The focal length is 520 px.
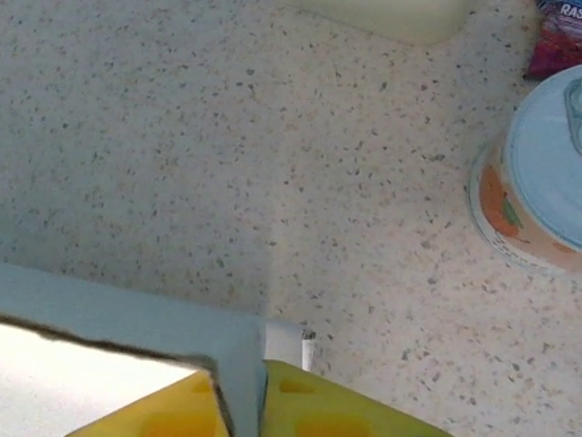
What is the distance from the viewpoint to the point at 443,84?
0.886 ft

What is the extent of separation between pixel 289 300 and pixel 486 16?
0.594 ft

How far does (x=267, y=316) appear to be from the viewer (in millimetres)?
253

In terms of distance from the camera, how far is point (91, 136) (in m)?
0.280

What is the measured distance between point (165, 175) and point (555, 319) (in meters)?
0.200

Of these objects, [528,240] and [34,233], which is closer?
[528,240]

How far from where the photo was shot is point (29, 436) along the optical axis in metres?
0.231

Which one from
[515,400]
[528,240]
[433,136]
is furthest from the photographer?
[433,136]

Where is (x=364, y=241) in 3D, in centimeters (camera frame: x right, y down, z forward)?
(3.5, 1.1, 25.7)

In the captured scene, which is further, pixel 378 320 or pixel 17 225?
pixel 17 225

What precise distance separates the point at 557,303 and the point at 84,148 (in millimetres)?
251

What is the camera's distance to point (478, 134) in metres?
0.263

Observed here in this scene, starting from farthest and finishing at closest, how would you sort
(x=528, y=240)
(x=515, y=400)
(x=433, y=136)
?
(x=433, y=136) > (x=515, y=400) > (x=528, y=240)

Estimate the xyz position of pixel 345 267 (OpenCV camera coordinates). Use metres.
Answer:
(0.026, 0.024, 0.255)

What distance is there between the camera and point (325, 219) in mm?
261

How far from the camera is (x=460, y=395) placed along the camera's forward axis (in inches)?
9.46

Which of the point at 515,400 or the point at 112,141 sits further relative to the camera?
the point at 112,141

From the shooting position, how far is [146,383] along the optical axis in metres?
0.226

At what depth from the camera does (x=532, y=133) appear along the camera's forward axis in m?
0.200

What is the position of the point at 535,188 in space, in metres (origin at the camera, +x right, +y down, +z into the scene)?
(0.089, -0.011, 0.196)

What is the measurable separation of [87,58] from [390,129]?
179 mm

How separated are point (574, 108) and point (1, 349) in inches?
10.58
